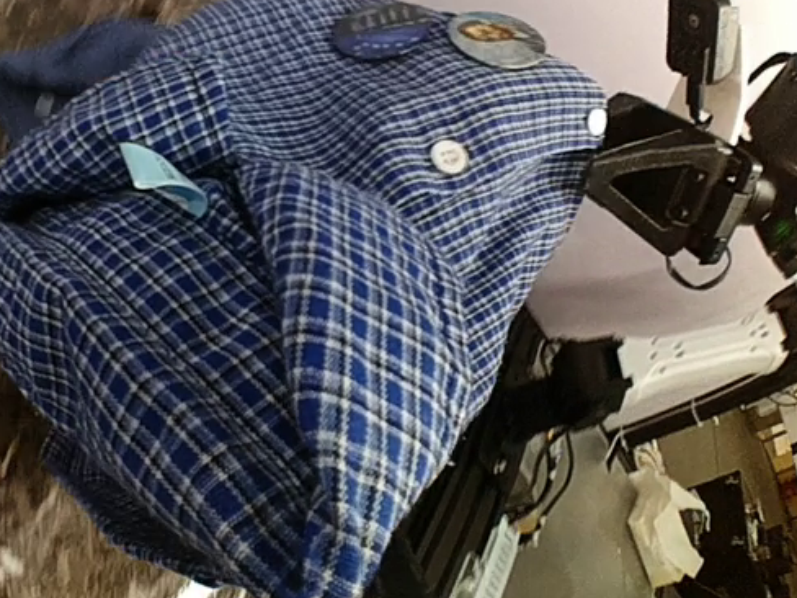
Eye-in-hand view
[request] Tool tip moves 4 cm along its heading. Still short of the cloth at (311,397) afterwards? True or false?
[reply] False
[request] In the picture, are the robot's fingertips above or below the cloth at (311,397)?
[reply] Below
